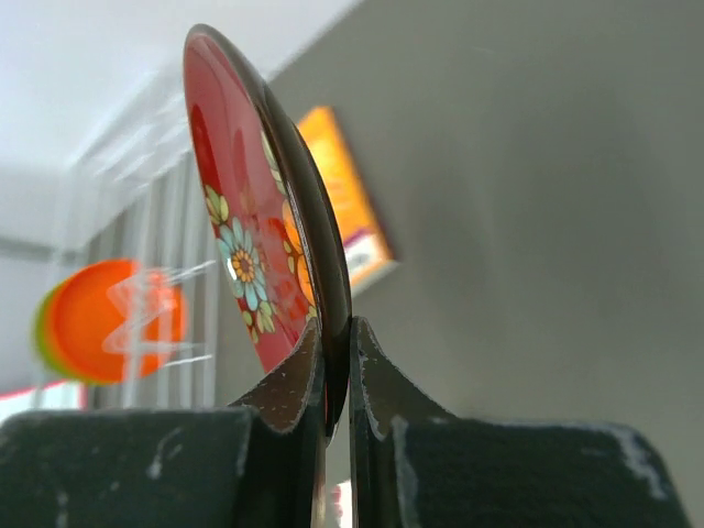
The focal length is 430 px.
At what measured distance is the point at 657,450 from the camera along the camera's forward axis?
0.710ft

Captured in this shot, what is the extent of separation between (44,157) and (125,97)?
207 mm

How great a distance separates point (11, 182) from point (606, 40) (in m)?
0.831

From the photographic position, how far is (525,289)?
0.911 feet

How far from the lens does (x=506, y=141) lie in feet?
1.001

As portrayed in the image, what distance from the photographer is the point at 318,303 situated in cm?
11.9

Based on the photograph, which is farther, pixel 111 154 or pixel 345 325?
pixel 111 154

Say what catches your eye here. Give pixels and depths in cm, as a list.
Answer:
- dark red plate [257, 252]: 19.6 cm

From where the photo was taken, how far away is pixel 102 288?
20.46 inches

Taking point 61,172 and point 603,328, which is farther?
point 61,172

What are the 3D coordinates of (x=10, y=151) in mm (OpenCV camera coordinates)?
(-501, -171, 625)

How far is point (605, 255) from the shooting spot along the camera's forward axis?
250 millimetres

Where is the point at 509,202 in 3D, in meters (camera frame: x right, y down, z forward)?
(0.109, -0.044, 0.295)

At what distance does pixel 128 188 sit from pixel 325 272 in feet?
2.457

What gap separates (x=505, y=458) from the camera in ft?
0.106

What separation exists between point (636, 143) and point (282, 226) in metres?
0.218

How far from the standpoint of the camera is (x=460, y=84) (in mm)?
341

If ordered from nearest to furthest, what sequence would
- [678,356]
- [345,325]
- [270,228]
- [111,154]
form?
1. [345,325]
2. [270,228]
3. [678,356]
4. [111,154]
